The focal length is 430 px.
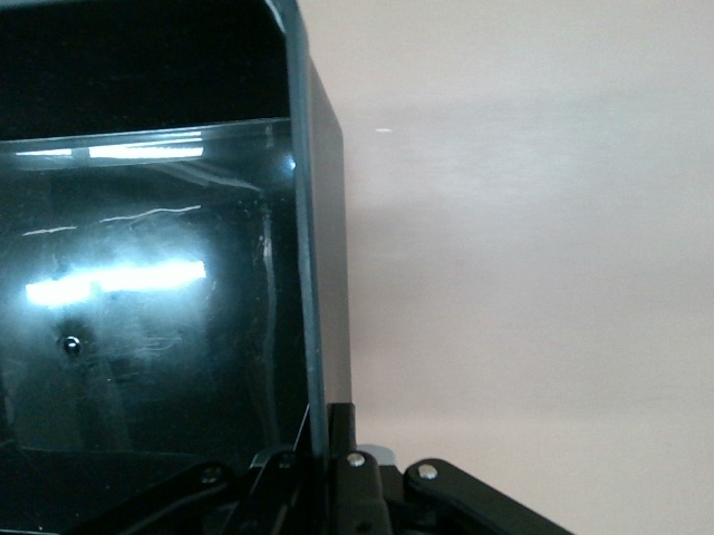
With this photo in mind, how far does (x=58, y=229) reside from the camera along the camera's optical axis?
249 mm

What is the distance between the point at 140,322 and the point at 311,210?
0.599 feet

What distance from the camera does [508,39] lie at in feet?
1.11

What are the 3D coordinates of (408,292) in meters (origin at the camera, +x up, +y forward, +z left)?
(-0.020, 0.375, -0.042)

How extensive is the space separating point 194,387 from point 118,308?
64 millimetres

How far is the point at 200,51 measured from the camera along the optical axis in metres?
0.15

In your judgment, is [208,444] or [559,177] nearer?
[208,444]

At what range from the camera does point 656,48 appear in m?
0.33

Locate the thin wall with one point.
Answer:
(325, 246)

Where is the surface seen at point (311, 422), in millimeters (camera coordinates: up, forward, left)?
(-47, 132, 15)

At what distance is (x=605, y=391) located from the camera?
14.77 inches

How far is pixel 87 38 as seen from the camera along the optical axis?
5.36 inches

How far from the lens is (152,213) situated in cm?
24.3

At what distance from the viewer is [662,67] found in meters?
0.33

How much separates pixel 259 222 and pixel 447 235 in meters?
0.18

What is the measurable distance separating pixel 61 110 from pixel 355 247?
22.6 cm

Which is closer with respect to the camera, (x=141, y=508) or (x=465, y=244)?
(x=141, y=508)

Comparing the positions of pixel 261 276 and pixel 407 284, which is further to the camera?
pixel 407 284
